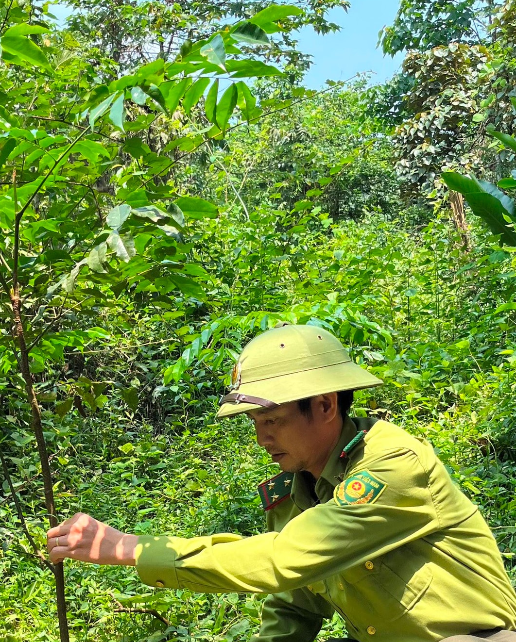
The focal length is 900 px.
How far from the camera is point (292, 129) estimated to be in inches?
430

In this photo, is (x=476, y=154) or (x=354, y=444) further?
(x=476, y=154)

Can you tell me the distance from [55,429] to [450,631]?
86.5 inches

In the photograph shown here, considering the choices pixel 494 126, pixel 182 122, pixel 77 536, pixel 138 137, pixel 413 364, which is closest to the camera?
pixel 77 536

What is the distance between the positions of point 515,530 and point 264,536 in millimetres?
1471

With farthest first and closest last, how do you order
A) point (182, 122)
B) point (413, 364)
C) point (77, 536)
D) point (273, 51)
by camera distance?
point (182, 122)
point (413, 364)
point (77, 536)
point (273, 51)

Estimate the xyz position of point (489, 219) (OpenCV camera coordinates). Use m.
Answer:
(1.19, -0.52, 4.87)

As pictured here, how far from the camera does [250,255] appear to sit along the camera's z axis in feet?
16.9

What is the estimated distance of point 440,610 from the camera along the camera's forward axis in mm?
2031

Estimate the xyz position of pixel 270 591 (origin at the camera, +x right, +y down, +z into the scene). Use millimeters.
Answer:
(27, 555, 1816)

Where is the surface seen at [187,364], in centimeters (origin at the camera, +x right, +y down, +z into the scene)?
(-29, 18, 367)

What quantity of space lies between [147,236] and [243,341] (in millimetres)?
2736

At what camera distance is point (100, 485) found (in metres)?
3.84

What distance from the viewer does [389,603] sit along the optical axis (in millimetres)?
2048

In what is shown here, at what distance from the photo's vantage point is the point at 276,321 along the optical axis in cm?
328

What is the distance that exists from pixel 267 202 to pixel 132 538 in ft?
14.9

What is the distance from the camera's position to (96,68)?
2.30m

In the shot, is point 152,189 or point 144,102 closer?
point 144,102

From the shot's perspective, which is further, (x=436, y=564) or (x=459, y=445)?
(x=459, y=445)

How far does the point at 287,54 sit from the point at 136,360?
21.1 ft

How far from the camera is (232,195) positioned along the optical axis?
24.4ft

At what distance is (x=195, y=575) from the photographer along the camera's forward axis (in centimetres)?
178

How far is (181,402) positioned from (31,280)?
287 centimetres
